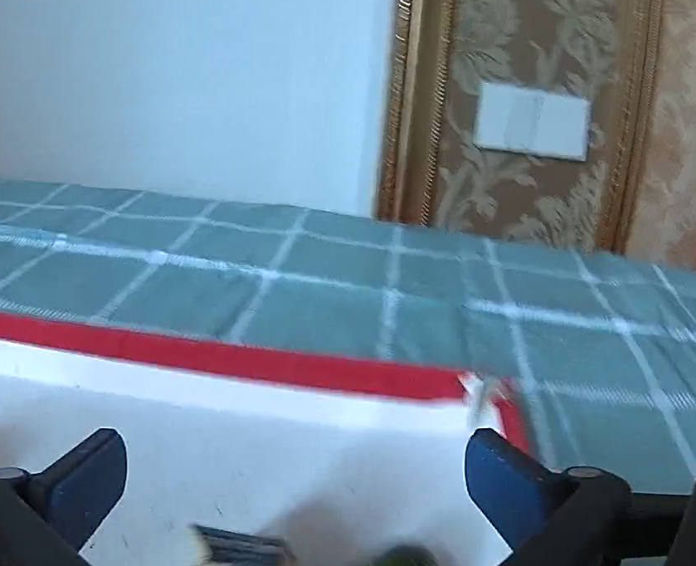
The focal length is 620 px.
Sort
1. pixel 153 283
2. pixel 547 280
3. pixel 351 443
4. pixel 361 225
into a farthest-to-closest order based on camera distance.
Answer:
pixel 361 225 → pixel 547 280 → pixel 153 283 → pixel 351 443

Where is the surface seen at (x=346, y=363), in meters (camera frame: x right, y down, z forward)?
(-0.001, 0.038, 0.289)

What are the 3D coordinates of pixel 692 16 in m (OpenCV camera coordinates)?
(0.577, -0.437, 0.843)

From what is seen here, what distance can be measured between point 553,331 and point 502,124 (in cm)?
46.6

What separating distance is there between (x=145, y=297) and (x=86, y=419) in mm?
148

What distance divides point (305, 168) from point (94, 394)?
2.083ft

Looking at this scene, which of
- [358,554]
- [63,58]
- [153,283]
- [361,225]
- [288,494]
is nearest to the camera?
[358,554]

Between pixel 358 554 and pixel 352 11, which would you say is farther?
pixel 352 11

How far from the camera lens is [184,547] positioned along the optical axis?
20.9cm

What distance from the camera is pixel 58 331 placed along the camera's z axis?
288 millimetres

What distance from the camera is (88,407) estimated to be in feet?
0.902

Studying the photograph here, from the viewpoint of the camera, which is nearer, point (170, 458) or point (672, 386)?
point (170, 458)

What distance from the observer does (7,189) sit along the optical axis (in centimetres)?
59.6

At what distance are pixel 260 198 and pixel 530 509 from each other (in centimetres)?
80.9

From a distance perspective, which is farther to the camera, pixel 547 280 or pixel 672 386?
pixel 547 280

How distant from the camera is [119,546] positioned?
0.204m

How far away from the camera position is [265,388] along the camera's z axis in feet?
0.946

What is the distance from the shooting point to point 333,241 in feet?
1.755

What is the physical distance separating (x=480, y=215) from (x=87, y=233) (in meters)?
0.544

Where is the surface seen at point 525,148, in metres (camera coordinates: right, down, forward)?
(0.249, -0.187, 0.827)

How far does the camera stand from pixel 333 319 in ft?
1.329

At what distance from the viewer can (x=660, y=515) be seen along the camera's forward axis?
3.23 inches

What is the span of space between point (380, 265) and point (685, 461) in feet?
0.928
